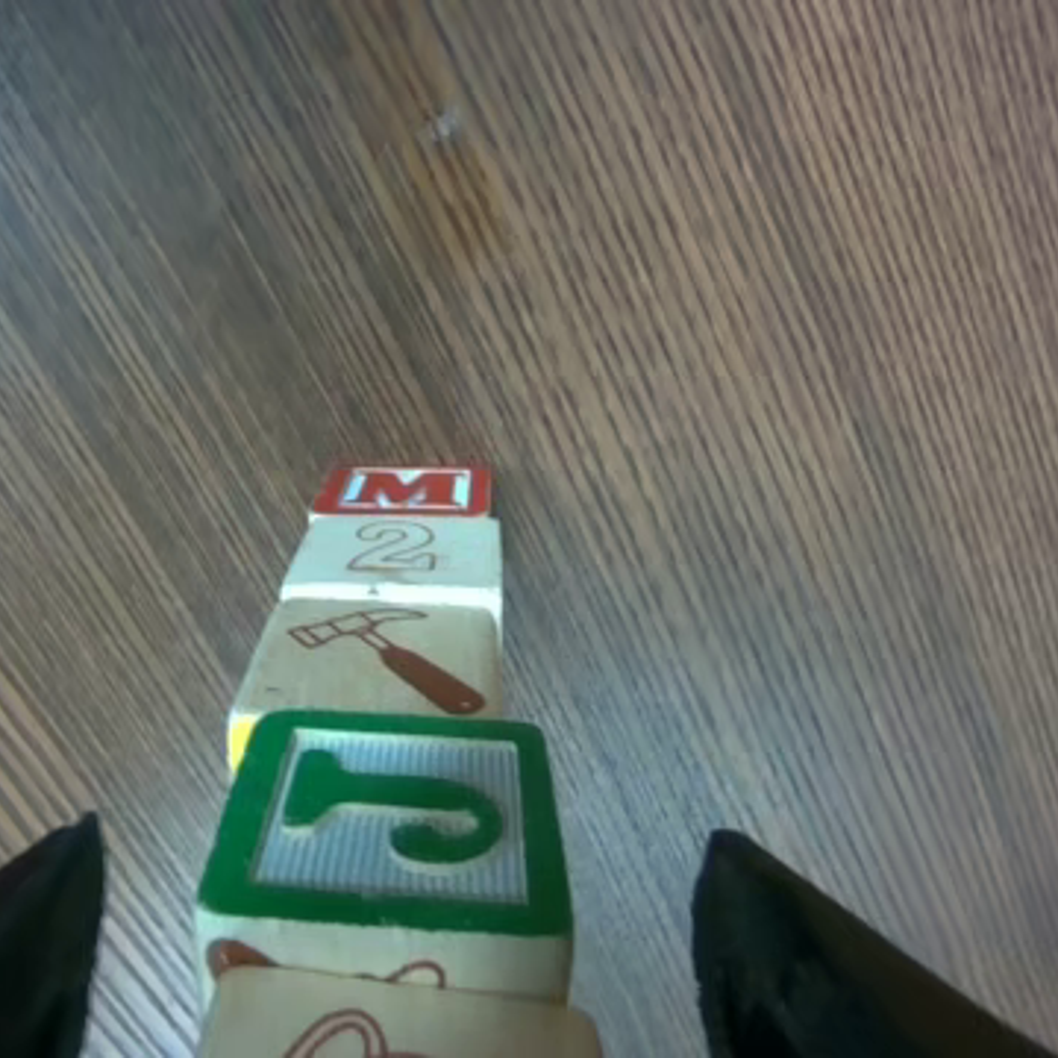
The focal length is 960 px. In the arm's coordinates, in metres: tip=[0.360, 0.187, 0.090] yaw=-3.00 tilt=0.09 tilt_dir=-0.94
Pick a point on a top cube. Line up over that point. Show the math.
Top cube: at (365, 489)
Spot straight below the gripper: (423, 527)
Gap right in the image ~ -0.010 m
Gap up in the image ~ 0.013 m
Image right, in the arm's axes = (cos(yaw), sin(yaw)) = (cos(-3.00), sin(-3.00)) = (-0.990, -0.141)
Image up, in the arm's axes = (-sin(yaw), cos(yaw)) = (0.141, -0.990)
Move = gap right * image right + gap up * image up = -0.010 * (-0.990, -0.141) + 0.013 * (0.141, -0.990) = (0.012, -0.011) m
Goal = tip + move = (0.360, 0.187) + (0.012, -0.011) = (0.372, 0.176) m
Length of the move = sqrt(0.012**2 + (-0.011)**2) = 0.016 m
Lined up already (within 0.02 m)? 0.016 < 0.02, so yes
